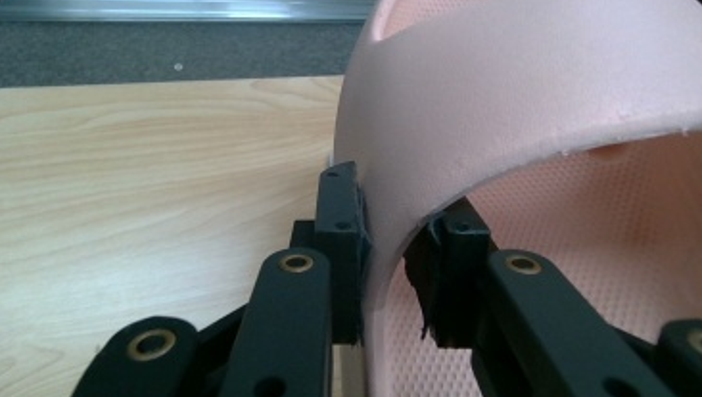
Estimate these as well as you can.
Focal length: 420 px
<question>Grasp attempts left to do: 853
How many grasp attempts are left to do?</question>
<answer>There are 853 grasp attempts left to do.</answer>
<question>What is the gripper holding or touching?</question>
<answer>The edge of a pink slipper</answer>
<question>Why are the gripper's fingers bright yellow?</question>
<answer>The gripper's fingers aren't yellow; they are black.</answer>
<question>Camera distance of the surface at (137, 271) in cm? Digits only.</question>
<answer>28.6</answer>
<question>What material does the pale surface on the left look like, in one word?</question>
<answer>Wood</answer>
<question>If I'm looking through this camera, how far away is the surface at (179, 313) in cm? Digits only.</question>
<answer>28.5</answer>
<question>In this picture, how far from the camera is the surface at (328, 123) in cm? Digits only.</question>
<answer>37.5</answer>
<question>Looking at this photo, what's the depth of the pink slipper @ (530, 87) in cm? Digits only.</question>
<answer>7.8</answer>
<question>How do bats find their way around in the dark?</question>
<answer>Most bats use echolocation, making high-pitched calls and listening for the echoes.</answer>
